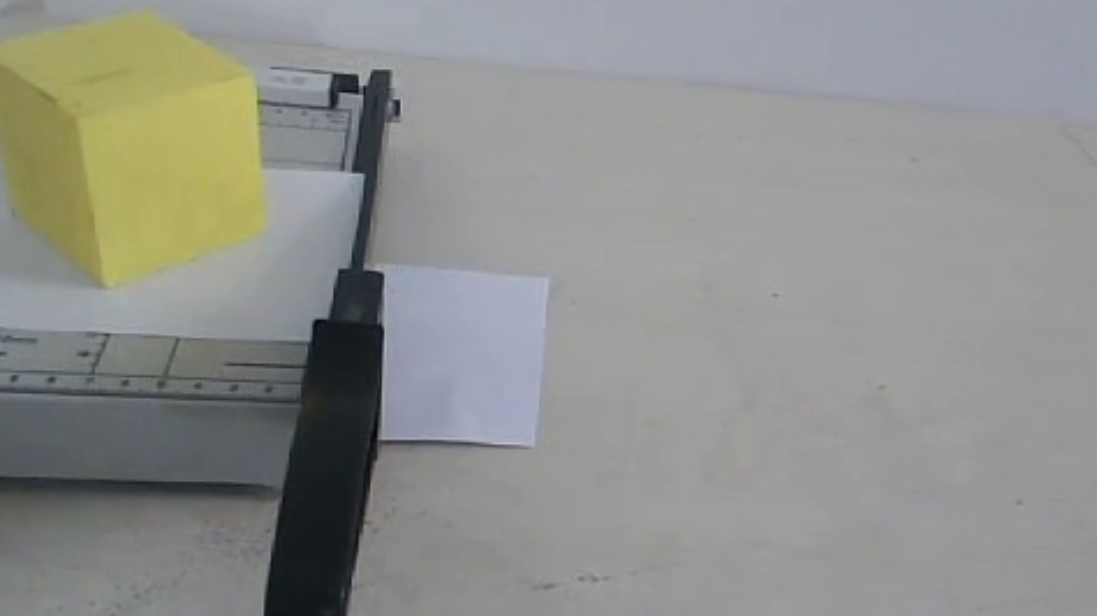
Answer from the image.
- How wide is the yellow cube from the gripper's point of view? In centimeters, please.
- Close to 8.1 cm.
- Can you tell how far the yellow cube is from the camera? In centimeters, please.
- About 34.5 cm.
